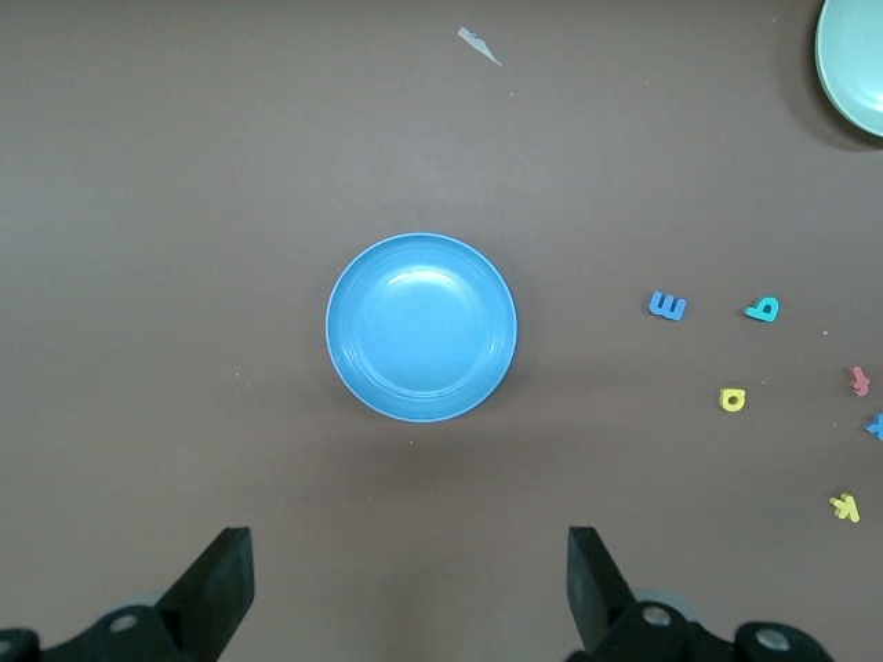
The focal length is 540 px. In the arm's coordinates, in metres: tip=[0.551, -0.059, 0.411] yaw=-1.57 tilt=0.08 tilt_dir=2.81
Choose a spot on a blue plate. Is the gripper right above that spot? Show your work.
Blue plate: at (421, 327)
Spot straight below the gripper: (446, 330)
Offset right in the image ≈ -0.027 m
Offset up in the image ≈ 0.004 m
Image right, in the arm's axes = (cos(yaw), sin(yaw)) = (cos(-1.57), sin(-1.57)) = (0.001, -1.000)
Image up, in the arm's axes = (-sin(yaw), cos(yaw)) = (1.000, 0.001)
Move = offset right · image right + offset up · image up = -0.027 · (0.001, -1.000) + 0.004 · (1.000, 0.001) = (0.004, 0.027) m
New position = tip + move = (0.551, -0.059) + (0.004, 0.027) = (0.555, -0.032) m
Distance to move = √(0.004² + 0.027²) = 0.027 m
Lined up (within 0.02 m)? 0.027 ≥ 0.02, so no
